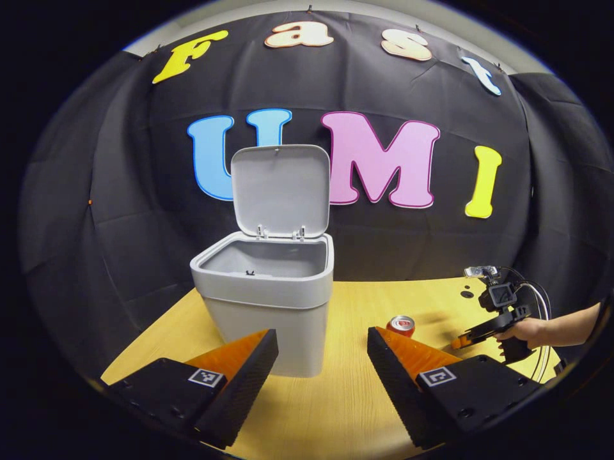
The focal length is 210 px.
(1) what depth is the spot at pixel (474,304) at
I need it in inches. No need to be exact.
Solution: The spot at pixel (474,304) sits about 20 in away.
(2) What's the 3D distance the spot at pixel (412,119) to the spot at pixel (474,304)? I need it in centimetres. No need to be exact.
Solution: Best guess: 74 cm.
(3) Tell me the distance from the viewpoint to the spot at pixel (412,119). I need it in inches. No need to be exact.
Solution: 18 in.
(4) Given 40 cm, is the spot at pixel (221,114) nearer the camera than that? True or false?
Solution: False.
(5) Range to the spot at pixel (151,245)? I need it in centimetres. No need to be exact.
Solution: Maybe 66 cm.
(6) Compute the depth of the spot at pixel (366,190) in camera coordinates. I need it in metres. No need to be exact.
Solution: It's roughly 0.56 m from the lens.
